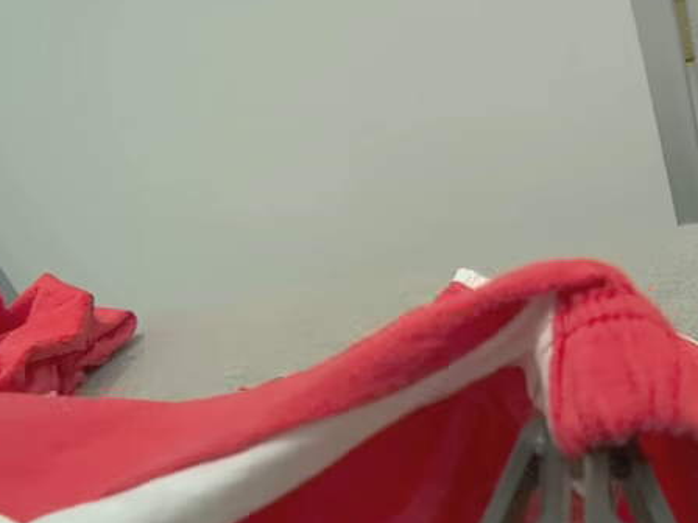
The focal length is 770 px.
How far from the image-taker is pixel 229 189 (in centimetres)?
98.7

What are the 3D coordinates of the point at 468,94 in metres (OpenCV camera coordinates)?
(0.119, -0.166, 0.789)

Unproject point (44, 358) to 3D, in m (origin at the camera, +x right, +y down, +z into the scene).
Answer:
(-0.182, 0.062, 0.523)

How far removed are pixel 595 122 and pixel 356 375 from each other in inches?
27.00

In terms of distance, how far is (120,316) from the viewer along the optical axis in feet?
1.993

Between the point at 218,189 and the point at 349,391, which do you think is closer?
the point at 349,391

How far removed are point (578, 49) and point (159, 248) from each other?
1.998 feet

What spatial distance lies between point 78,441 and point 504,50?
0.667 metres

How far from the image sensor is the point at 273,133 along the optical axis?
36.29 inches

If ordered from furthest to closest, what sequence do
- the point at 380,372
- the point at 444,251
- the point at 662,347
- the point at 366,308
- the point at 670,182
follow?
the point at 444,251
the point at 670,182
the point at 366,308
the point at 380,372
the point at 662,347

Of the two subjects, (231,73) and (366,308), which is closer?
(366,308)

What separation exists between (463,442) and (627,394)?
4.8 centimetres

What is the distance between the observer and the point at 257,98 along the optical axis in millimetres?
910

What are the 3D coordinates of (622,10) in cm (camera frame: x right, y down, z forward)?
(24.1, -22.6, 68.4)

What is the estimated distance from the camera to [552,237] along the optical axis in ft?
2.663

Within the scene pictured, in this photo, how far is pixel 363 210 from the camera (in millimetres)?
913

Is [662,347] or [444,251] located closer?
[662,347]

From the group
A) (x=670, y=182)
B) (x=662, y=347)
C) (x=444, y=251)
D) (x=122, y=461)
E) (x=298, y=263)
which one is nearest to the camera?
(x=662, y=347)

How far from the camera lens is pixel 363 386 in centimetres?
11.2

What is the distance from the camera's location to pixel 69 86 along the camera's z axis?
1.024 m

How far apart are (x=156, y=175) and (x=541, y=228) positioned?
18.84 inches

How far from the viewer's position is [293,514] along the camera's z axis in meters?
0.142

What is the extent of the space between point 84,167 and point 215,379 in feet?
2.201
